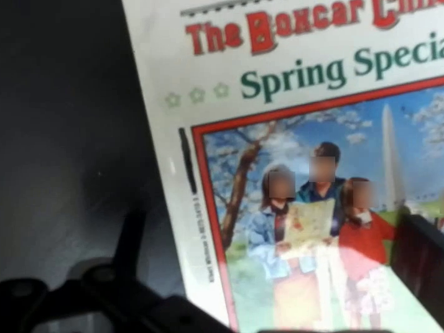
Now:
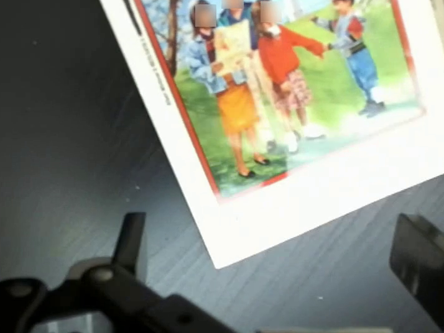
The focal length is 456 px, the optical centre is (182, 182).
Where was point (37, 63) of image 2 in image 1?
[56, 202]
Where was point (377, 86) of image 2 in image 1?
out of view
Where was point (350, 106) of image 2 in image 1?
hidden
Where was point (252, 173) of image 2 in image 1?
out of view
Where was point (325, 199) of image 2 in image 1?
out of view
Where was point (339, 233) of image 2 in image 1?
out of view
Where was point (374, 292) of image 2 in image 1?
out of view
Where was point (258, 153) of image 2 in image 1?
out of view
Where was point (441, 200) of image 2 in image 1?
out of view
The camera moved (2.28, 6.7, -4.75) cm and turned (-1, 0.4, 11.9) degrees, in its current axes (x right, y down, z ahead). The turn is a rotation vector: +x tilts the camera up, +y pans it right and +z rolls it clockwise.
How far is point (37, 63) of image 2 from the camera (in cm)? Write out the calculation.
In image 1: (56, 202)
Lens distortion: small
Without the rotation = (56, 202) rotated by (1, -0.4, -11.9) degrees = (59, 220)
Parallax in y = 220 − 63 = 157 px
Pixels from centre = 220 − 182 = 38 px
Depth = (focal length × move down − pixels from centre × move ahead) / parallax = (456 × 6.7 − 38 × (-4.75)) / 157 = (3055.2 − (-180.5)) / 157 = 3235.7 / 157 = 20.6 cm
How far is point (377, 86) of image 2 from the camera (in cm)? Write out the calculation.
In image 1: out of view, so can't triangulate
Depth ≈ 22.4 cm
